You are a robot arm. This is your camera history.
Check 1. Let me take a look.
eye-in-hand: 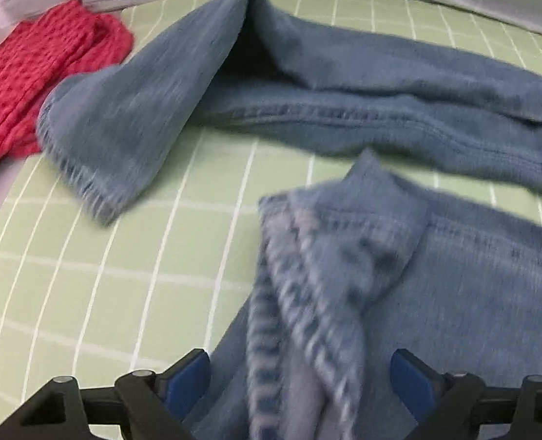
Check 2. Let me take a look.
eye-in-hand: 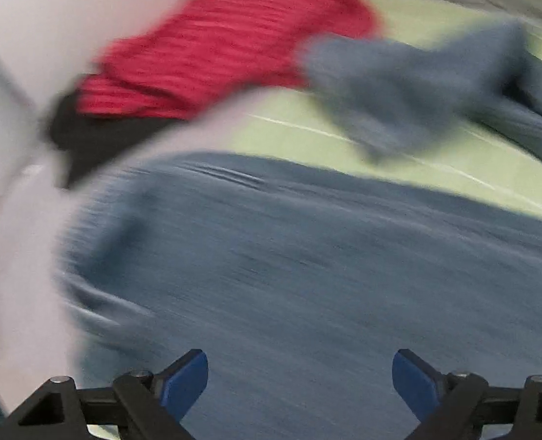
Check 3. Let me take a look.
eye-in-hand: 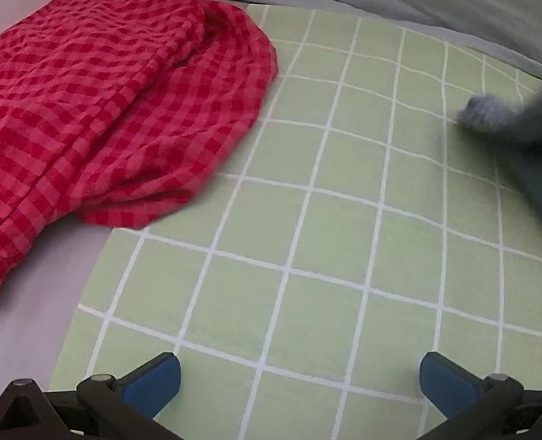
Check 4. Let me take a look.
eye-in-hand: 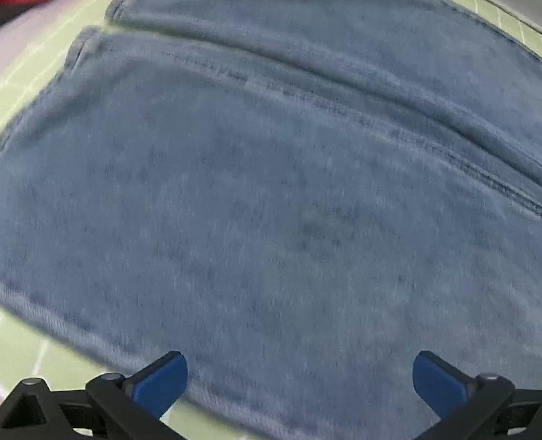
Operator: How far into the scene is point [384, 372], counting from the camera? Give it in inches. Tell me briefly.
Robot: About 6.8 in.
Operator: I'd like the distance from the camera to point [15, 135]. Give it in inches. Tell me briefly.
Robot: 8.7 in or so.
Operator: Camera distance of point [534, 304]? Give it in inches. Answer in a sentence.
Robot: It's 7.7 in away.
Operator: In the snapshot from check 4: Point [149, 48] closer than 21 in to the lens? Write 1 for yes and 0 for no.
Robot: 1
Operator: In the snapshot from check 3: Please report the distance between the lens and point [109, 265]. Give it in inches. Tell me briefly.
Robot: Maybe 6.7 in.
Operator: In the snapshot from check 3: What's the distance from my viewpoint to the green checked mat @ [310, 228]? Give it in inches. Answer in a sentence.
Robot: The green checked mat @ [310, 228] sits about 7.0 in away.
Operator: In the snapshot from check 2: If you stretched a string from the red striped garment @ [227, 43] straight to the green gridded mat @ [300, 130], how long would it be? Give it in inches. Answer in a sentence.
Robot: I'd say 5.2 in.
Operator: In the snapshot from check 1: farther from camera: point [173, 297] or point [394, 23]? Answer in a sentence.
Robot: Point [394, 23], it's more distant.
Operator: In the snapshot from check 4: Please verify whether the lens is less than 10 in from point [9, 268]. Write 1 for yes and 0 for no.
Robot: 1
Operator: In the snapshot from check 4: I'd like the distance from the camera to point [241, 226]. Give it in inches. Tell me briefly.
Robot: About 7.9 in from the camera.
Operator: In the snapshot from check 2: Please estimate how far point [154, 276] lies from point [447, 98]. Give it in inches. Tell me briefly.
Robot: 9.1 in
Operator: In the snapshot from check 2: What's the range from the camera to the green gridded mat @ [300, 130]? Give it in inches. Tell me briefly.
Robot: Around 11.3 in.
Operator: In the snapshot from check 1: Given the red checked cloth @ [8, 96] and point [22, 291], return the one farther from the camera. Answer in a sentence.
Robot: The more distant is the red checked cloth @ [8, 96].
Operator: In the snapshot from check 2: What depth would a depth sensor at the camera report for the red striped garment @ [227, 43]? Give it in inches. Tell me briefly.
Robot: Depth: 13.1 in.
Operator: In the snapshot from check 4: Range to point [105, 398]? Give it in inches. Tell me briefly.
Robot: Depth: 3.0 in.
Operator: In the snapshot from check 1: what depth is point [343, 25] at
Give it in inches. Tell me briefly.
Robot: Roughly 12.2 in.
